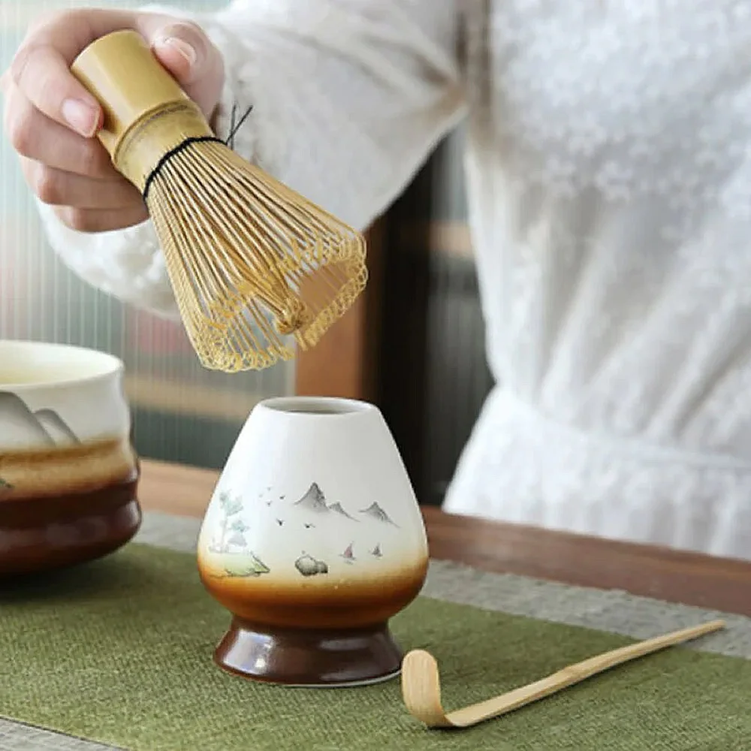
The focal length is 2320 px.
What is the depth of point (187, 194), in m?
0.680
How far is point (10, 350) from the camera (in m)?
0.827
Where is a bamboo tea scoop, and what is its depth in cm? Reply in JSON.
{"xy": [526, 695], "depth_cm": 65.9}
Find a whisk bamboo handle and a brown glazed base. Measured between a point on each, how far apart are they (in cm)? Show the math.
Whisk bamboo handle: pixel (137, 104), depth ≈ 68.6 cm
Brown glazed base: pixel (309, 655), depth ≈ 67.0 cm
Gap across the image ≈ 16.9 cm
Depth gap = 68.6 − 67.0 = 1.6 cm
Straight-line distance = √(gap across the image² + depth gap²) = √(16.9² + 1.6²) = 17.0 cm
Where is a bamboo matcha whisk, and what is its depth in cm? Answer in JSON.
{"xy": [221, 220], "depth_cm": 67.9}
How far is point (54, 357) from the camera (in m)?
0.820
